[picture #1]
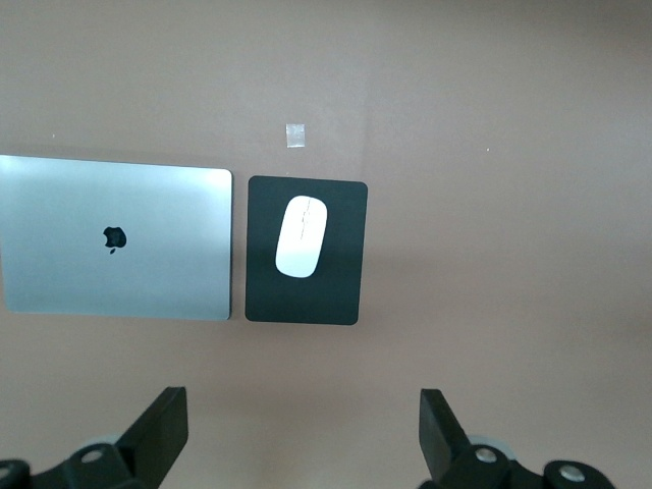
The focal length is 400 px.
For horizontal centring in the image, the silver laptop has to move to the right.
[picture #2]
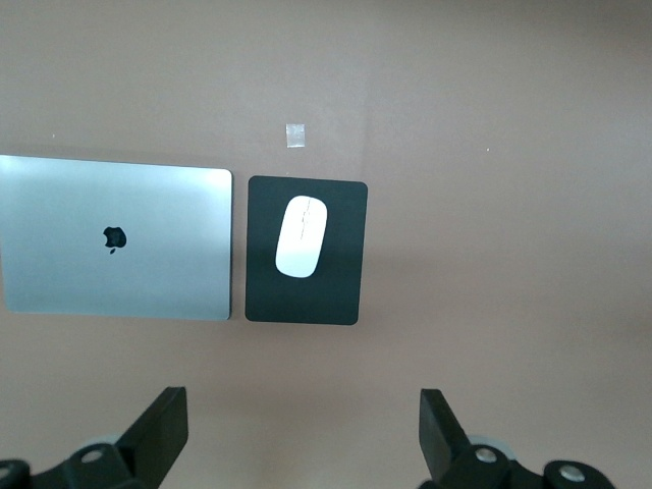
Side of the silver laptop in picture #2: left.
